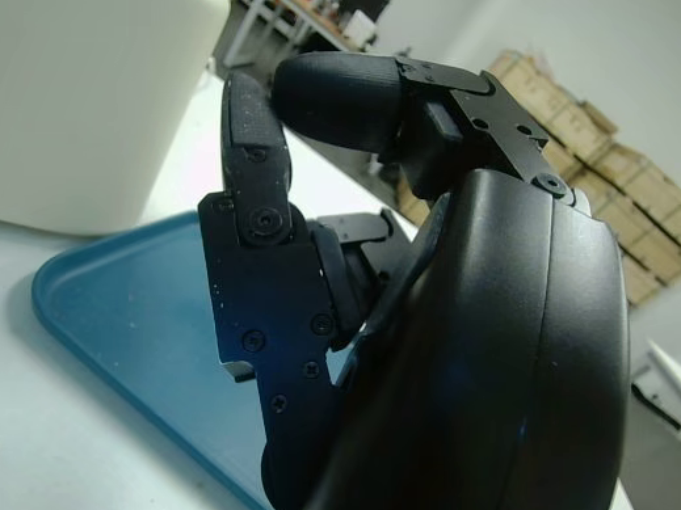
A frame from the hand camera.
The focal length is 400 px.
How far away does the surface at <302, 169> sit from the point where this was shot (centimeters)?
46.3 cm
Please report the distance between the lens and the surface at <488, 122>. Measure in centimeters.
9.6 cm
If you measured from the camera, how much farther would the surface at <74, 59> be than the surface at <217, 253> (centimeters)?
10.4 cm
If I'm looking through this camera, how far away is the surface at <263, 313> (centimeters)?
7.5 cm
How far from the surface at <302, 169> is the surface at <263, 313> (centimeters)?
40.5 cm
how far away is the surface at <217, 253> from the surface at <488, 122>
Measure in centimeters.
7.0 cm
